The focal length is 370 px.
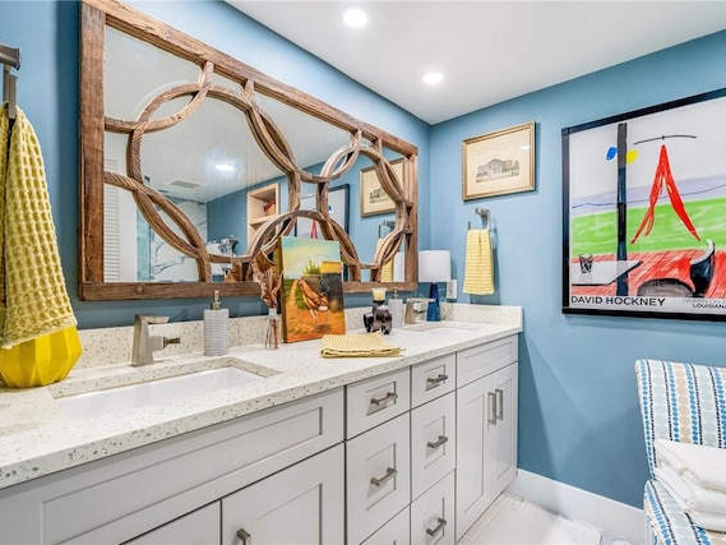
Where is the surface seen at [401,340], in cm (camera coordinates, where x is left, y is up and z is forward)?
(-18, -31, 171)

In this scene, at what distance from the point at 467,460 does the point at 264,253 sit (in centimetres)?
131

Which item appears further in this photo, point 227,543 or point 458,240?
point 458,240

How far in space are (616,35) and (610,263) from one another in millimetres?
1058

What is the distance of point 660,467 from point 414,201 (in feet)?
5.80

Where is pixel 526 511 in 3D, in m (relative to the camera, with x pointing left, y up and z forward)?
(-0.90, -1.31, 2.01)

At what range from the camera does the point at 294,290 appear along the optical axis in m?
1.62

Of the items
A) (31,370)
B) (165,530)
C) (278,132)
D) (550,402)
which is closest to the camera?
(165,530)

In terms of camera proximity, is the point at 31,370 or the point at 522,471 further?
the point at 522,471

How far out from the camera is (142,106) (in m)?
1.28

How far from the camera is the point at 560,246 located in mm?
2041

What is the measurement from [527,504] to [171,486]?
2.05 meters

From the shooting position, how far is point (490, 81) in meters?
2.04

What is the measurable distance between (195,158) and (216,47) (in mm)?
459

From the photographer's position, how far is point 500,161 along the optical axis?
228cm

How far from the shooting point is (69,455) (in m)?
0.63

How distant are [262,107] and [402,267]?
1222 mm

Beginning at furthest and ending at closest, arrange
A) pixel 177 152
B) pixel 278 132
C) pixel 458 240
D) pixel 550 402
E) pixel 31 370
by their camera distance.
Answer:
pixel 458 240 → pixel 550 402 → pixel 278 132 → pixel 177 152 → pixel 31 370

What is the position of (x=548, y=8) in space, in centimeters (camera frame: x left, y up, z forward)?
(-75, 107, 149)

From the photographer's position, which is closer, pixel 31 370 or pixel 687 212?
pixel 31 370

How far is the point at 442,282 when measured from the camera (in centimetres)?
252

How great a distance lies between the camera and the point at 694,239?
5.41ft

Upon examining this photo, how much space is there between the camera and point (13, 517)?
1.94 ft
